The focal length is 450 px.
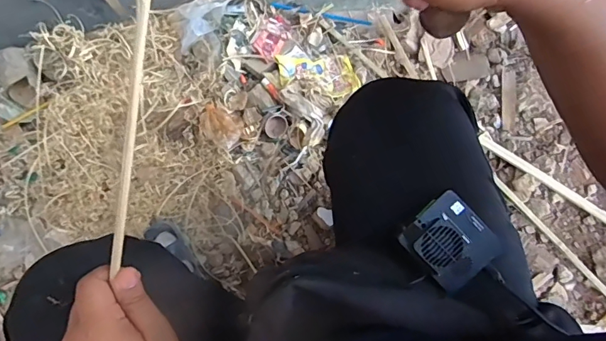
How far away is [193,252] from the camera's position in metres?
0.856

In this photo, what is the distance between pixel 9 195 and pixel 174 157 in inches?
12.69

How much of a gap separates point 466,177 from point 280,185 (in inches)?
18.65

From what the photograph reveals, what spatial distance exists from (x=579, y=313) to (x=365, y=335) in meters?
0.684

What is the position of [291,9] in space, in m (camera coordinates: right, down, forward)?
(-0.025, -0.360, 1.025)

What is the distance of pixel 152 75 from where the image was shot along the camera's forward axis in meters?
0.936

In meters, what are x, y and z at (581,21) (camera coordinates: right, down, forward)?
(0.178, -0.095, 0.278)

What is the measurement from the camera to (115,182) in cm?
88.5

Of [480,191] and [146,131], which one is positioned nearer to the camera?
[480,191]

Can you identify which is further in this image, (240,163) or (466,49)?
(466,49)

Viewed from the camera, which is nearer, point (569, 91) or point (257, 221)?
point (569, 91)

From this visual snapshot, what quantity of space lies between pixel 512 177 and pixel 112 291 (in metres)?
0.804

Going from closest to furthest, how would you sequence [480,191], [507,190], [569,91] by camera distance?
[569,91] < [480,191] < [507,190]

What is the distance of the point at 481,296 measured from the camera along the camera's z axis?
1.396 ft

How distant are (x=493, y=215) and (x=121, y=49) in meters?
0.800

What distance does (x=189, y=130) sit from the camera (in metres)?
0.898

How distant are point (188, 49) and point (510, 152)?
0.694m

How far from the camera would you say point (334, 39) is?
1.007 meters

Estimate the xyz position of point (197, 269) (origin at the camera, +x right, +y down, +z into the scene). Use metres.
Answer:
(-0.195, 0.185, 0.841)

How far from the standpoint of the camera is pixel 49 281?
420 millimetres

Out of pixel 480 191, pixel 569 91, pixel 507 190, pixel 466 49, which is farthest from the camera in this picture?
pixel 466 49

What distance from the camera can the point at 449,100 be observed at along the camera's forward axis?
52.2cm

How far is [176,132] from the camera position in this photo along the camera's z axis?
2.947 ft
